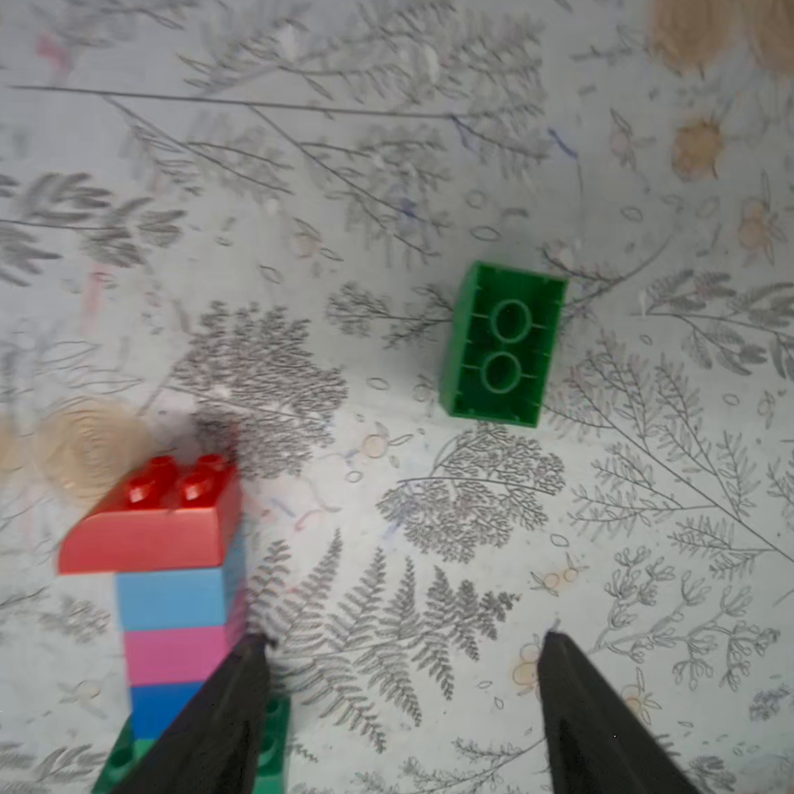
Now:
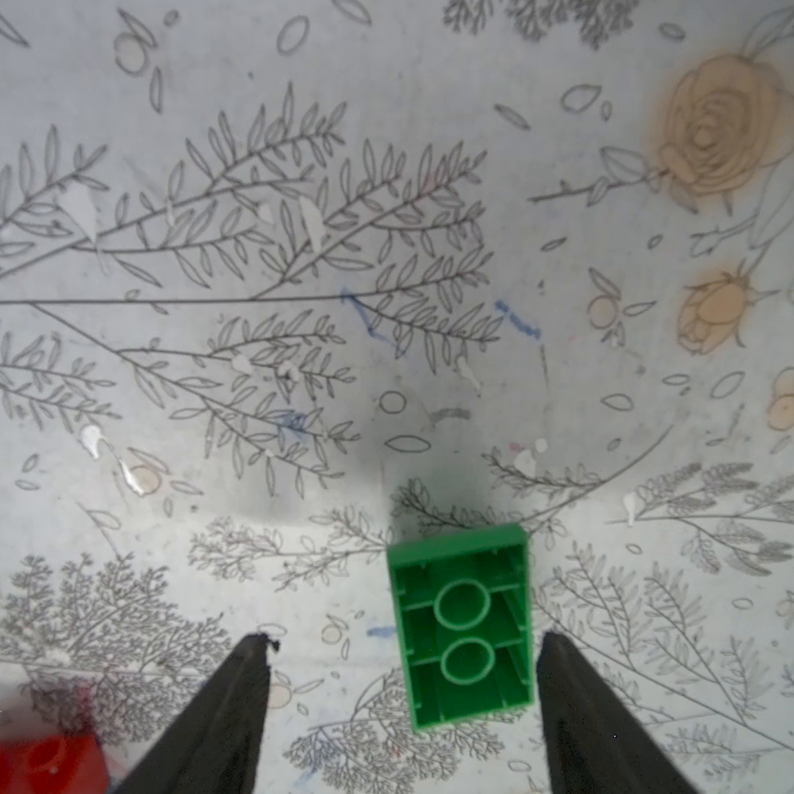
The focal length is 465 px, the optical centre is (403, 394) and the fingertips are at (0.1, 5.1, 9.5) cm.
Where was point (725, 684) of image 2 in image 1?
[722, 477]
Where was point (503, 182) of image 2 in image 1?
[555, 45]
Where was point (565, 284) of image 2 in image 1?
[594, 120]
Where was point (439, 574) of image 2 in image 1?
[499, 290]
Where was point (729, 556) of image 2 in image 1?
[718, 354]
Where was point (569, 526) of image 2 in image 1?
[598, 314]
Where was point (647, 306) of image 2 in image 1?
[650, 141]
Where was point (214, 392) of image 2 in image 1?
[357, 180]
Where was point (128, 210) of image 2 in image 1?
[318, 45]
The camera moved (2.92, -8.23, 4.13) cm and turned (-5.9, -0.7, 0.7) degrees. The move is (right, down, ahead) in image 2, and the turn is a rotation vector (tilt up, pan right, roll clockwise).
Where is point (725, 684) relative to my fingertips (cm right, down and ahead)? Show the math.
In image 1: (722, 477)
Lens distortion: small
Without the rotation = (722, 477) rotated by (5.9, 0.7, -0.7) degrees = (727, 425)
Parallax in y = 425 - 684 = -259 px
Pixels from centre = 425 - 394 = 31 px
Depth = (focal length * move down - pixels from centre * move ahead) / parallax = (465 * (-8.23) - 31 * 4.13) / (-259) = (-3826.95 - 128.03) / (-259) = -3954.98 / (-259) = 15.3 cm
Right of the camera ~ 10.6 cm
Down from the camera ~ 8.9 cm
Offset = (right, down, depth) - fingertips = (10.6, 8.9, 15.3) - (0.1, 5.1, 9.5) = (10.5, 3.8, 5.8) cm
Between the fingers? no
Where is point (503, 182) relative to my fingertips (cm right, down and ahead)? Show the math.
In image 1: (555, 45)
Lens distortion: small, but non-square pixels can throw off triangulation
Estimated depth ~ 10.3 cm
Right of the camera ~ 2.2 cm
Down from the camera ~ -4.4 cm
Offset = (right, down, depth) - fingertips = (2.2, -4.4, 10.3) - (0.1, 5.1, 9.5) = (2.1, -9.5, 0.8) cm
Between the fingers? no
